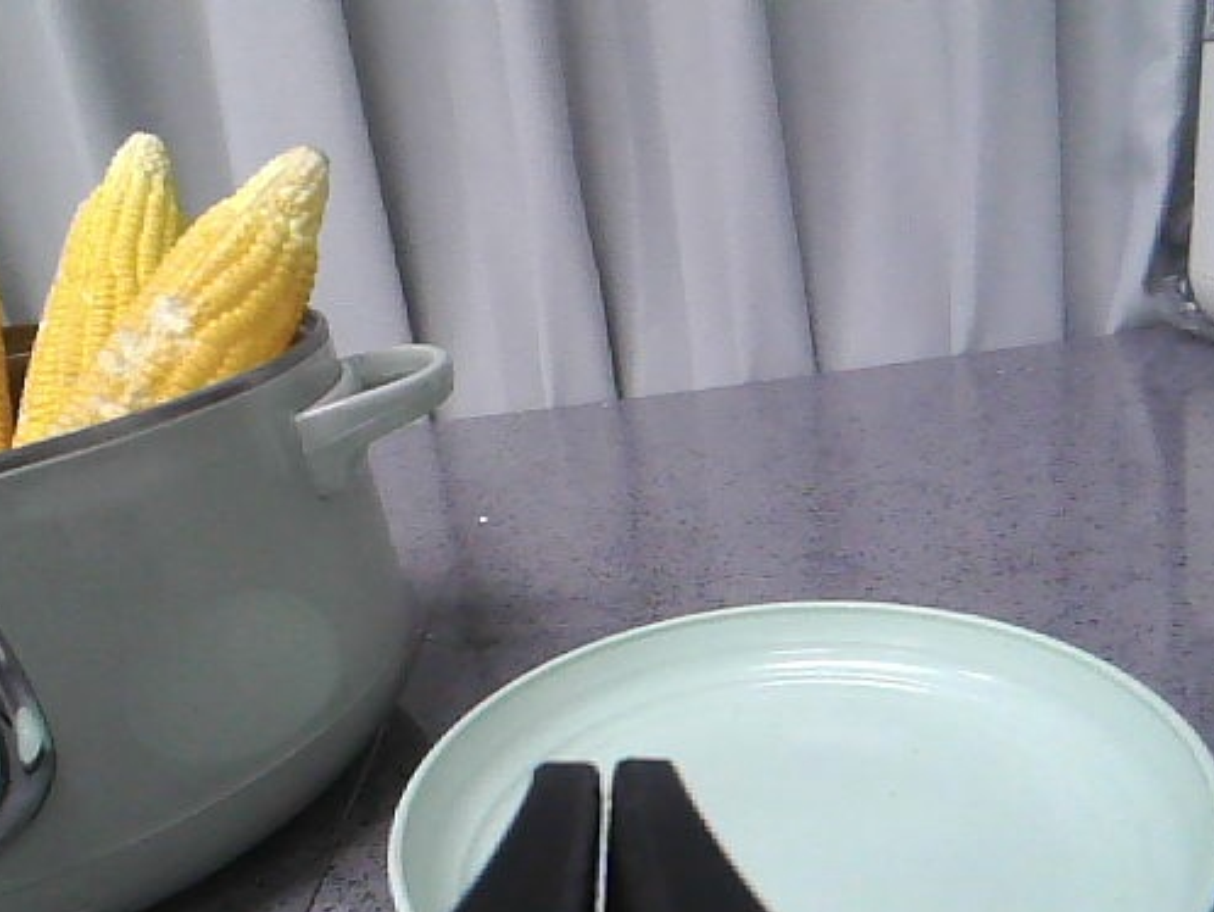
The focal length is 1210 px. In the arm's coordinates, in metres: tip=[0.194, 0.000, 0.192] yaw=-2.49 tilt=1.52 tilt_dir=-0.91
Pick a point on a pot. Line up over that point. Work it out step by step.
Pot: pixel (115, 640)
Spot straight below the gripper: below the image
Error right in the image ~ -0.120 m
Error up in the image ~ 0.157 m
Image right, in the arm's axes = (cos(yaw), sin(yaw)) = (cos(-2.49), sin(-2.49)) = (-0.795, -0.606)
Image up, in the arm's axes = (-sin(yaw), cos(yaw)) = (0.606, -0.795)
Move = error right * image right + error up * image up = -0.120 * (-0.795, -0.606) + 0.157 * (0.606, -0.795) = (0.191, -0.052) m
Target = tip + move = (0.194, 0.000) + (0.191, -0.052) = (0.385, -0.052) m
Distance to move = sqrt(0.191**2 + (-0.052)**2) = 0.198 m
Lined up to begin with (within 0.02 m)? 0.198 >= 0.02, so no
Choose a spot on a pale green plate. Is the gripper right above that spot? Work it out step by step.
Pale green plate: pixel (966, 810)
Spot straight below the gripper: below the image
Error right in the image ~ 0.081 m
Error up in the image ~ 0.161 m
Image right, in the arm's axes = (cos(yaw), sin(yaw)) = (cos(-2.49), sin(-2.49)) = (-0.795, -0.606)
Image up, in the arm's axes = (-sin(yaw), cos(yaw)) = (0.606, -0.795)
Move = error right * image right + error up * image up = 0.081 * (-0.795, -0.606) + 0.161 * (0.606, -0.795) = (0.033, -0.177) m
Target = tip + move = (0.194, 0.000) + (0.033, -0.177) = (0.227, -0.177) m
Distance to move = sqrt(0.033**2 + (-0.177)**2) = 0.180 m
Lined up (within 0.02 m)? 0.180 >= 0.02, so no
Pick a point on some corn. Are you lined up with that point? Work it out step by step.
Corn: pixel (127, 225)
Spot straight below the gripper: below the image
Error right in the image ~ -0.164 m
Error up in the image ~ 0.340 m
Image right, in the arm's axes = (cos(yaw), sin(yaw)) = (cos(-2.49), sin(-2.49)) = (-0.795, -0.606)
Image up, in the arm's axes = (-sin(yaw), cos(yaw)) = (0.606, -0.795)
Move = error right * image right + error up * image up = -0.164 * (-0.795, -0.606) + 0.340 * (0.606, -0.795) = (0.336, -0.171) m
Target = tip + move = (0.194, 0.000) + (0.336, -0.171) = (0.530, -0.171) m
Distance to move = sqrt(0.336**2 + (-0.171)**2) = 0.377 m
Lined up (within 0.02 m)? 0.377 >= 0.02, so no
